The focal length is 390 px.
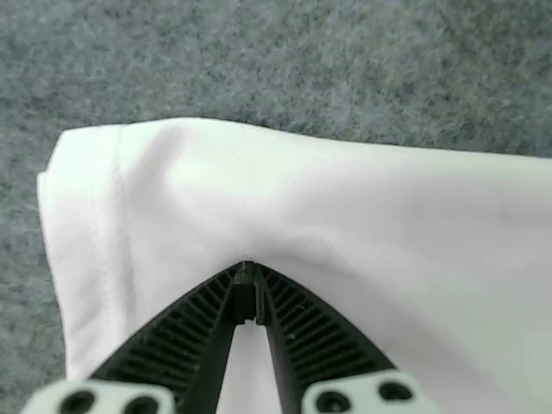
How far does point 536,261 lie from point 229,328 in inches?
3.44

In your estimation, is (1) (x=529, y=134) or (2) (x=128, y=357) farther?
(1) (x=529, y=134)

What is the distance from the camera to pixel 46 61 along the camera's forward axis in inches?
4.43

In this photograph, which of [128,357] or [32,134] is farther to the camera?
[32,134]

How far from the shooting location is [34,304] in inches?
4.89

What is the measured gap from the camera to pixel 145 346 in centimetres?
8.5

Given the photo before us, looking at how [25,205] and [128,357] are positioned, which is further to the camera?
[25,205]

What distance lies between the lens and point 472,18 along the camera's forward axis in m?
0.11

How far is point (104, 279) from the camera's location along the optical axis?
120 millimetres

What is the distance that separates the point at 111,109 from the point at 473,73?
4.07 inches

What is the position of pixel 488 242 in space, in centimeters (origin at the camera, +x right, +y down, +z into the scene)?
(6.2, 1.1, 11.1)

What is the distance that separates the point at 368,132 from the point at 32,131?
9.8 centimetres

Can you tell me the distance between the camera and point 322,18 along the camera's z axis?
10.9 centimetres

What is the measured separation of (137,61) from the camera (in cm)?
11.2

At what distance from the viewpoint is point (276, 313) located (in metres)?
0.10

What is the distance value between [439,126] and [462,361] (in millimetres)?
70

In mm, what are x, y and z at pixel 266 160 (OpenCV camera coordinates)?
(0, -12, 112)

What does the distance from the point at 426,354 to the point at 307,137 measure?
7.4cm

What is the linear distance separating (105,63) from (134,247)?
5.4 cm

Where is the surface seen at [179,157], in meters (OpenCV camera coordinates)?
(-0.025, -0.013, 0.113)

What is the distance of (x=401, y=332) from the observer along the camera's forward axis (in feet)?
0.38
